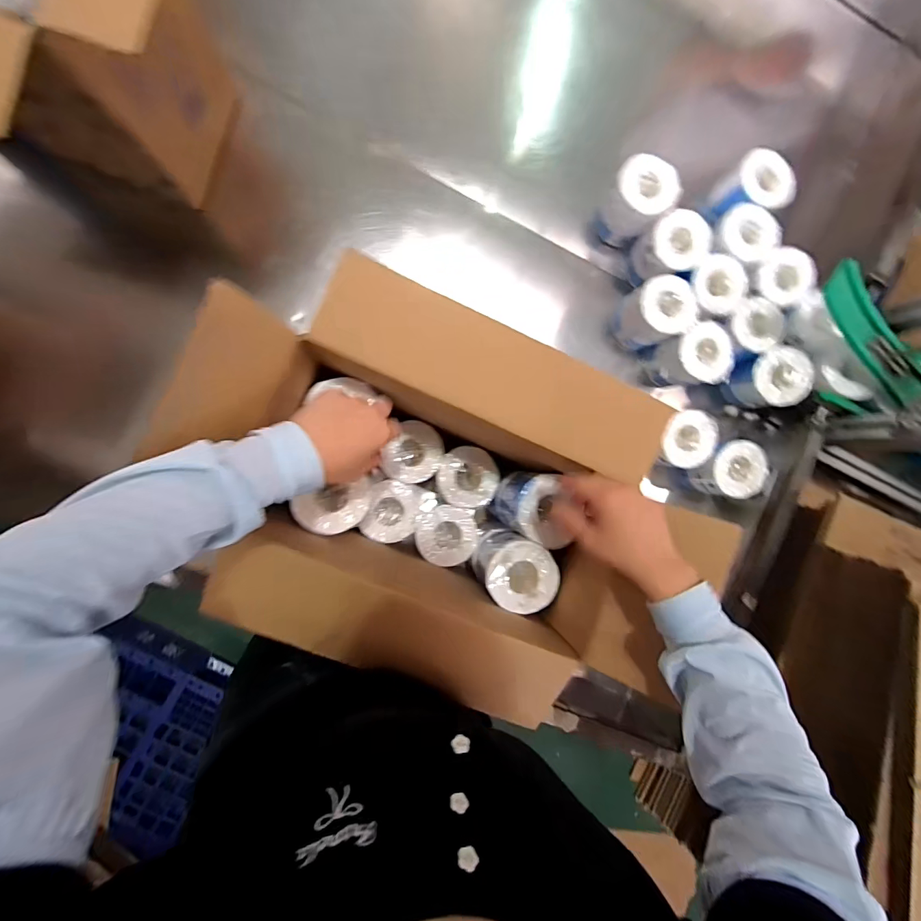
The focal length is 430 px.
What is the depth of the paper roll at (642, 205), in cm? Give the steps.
Edges: (659, 157), (614, 248)
Actual size ≈ 17.2 cm
Apparent size = √((659 − 614)² + (248 − 157)²) = 102 px
Depth = focal length × actual size / apparent size = 430 × 17.2 / 102 = 72.5 cm
